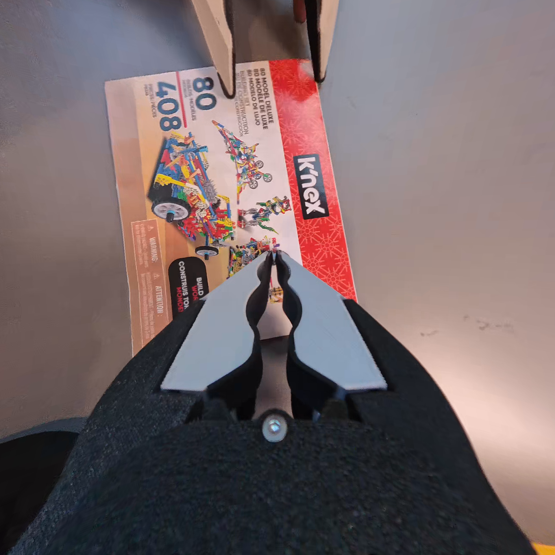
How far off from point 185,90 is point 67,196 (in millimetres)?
108

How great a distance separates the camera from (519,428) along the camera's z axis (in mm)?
153

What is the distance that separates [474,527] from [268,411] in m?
0.122

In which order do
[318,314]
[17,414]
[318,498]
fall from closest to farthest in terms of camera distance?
1. [318,498]
2. [318,314]
3. [17,414]

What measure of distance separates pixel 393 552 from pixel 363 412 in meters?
0.024

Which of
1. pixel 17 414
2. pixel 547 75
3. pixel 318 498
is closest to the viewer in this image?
pixel 318 498

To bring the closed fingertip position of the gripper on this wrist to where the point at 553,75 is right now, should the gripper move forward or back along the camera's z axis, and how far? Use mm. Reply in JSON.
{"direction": "forward", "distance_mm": 19}

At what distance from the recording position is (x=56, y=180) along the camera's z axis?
0.156 m

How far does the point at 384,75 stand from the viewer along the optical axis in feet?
0.552

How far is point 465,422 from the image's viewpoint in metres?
0.153

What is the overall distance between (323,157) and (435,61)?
0.111 metres

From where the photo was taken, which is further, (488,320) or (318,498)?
(488,320)

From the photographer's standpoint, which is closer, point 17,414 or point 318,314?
point 318,314

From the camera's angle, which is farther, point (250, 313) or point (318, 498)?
point (250, 313)

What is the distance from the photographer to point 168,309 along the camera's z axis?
0.152 metres

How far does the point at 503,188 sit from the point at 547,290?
7.6 cm

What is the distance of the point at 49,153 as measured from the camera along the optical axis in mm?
157

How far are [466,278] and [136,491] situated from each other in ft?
0.649

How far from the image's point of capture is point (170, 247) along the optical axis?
15.5 cm

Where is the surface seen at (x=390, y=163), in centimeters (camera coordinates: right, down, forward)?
(8.0, -8.0, 16.4)

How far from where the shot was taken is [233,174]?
15.9 cm

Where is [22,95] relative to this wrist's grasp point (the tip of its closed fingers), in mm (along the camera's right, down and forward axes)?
(-174, -110, 7)

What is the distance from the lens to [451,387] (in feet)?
0.505

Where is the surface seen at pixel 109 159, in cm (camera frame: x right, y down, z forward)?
(-11.4, -8.0, 15.8)

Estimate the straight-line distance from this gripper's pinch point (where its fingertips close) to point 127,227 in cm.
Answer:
10.1

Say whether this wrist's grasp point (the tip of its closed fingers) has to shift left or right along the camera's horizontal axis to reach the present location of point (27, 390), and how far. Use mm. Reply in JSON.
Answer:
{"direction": "left", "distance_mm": 155}

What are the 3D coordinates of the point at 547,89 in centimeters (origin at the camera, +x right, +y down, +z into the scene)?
(19.8, -13.8, 17.1)
